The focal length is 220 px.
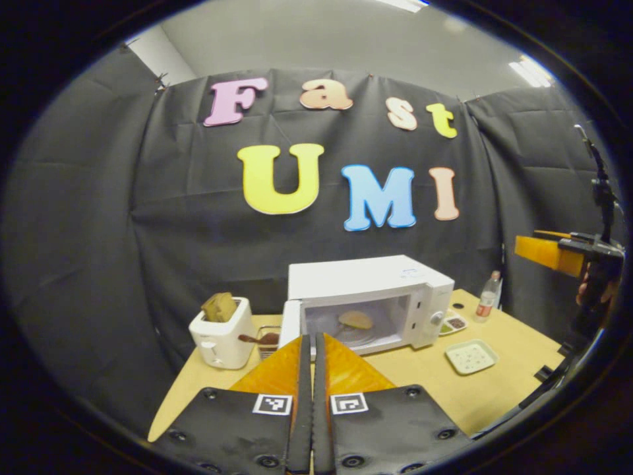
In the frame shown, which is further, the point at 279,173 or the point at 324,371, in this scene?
the point at 279,173

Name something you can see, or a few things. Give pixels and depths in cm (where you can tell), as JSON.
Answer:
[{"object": "wooden table", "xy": [418, 379], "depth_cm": 39.2}, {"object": "white microwave", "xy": [370, 280], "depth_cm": 52.6}, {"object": "bottle", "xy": [489, 297]}, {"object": "small dish", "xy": [454, 323], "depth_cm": 59.5}, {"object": "white toaster", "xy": [222, 336], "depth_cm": 42.5}, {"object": "pale square plate", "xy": [471, 356], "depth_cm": 41.7}]

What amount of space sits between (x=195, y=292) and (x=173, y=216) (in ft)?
1.24

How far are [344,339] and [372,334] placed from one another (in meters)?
0.09

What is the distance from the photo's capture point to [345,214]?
888 mm

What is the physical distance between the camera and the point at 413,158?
3.009 ft

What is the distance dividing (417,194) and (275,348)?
3.102ft

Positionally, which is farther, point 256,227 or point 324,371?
point 256,227

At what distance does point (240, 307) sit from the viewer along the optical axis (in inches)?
22.19

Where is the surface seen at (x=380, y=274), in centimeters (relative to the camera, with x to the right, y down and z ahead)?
(18.2, 11.8, 56.7)

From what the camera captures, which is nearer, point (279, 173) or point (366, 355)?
point (366, 355)

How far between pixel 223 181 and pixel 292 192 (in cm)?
29.1

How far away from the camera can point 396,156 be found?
0.90m

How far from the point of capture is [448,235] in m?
0.97

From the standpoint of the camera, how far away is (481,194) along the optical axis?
92.4cm

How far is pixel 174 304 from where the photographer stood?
2.453 feet

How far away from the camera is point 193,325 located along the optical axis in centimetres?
43.6

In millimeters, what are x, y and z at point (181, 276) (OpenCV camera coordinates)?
(-566, 181, 742)
